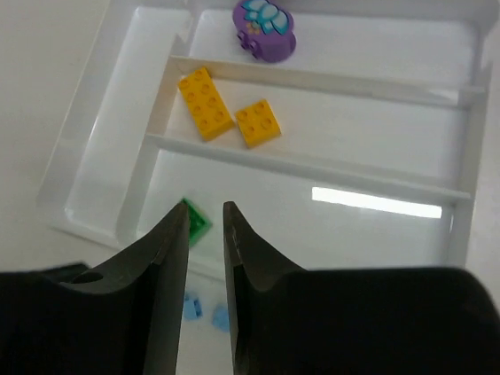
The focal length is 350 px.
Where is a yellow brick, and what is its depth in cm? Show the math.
Pixel: (209, 113)
Edge pixels: (189, 112), (220, 96)
Size in the image = sqrt((220 - 189)^2 + (112 - 96)^2) = 35 px
Real size ≈ 3.2 cm
Distance from the camera = focal length * real size / size in the image = 350 * 3.2 / 35 = 32.0 cm
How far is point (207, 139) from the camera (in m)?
0.33
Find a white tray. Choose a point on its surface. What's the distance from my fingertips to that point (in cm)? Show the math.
Where the fingertips would meet: pixel (205, 210), depth ≈ 14.9 cm
White tray: pixel (378, 99), depth ≈ 30.1 cm
Forward = object depth - fingertip depth = 30.1 - 14.9 = 15.2 cm
Right of the fingertips ≈ 14.4 cm
Down from the fingertips ≈ -7.5 cm
Total distance = sqrt(forward^2 + right^2 + down^2) = sqrt(15.2^2 + 14.4^2 + (-7.5)^2) = 22.2 cm
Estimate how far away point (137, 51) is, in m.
0.39
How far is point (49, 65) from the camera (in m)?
0.43
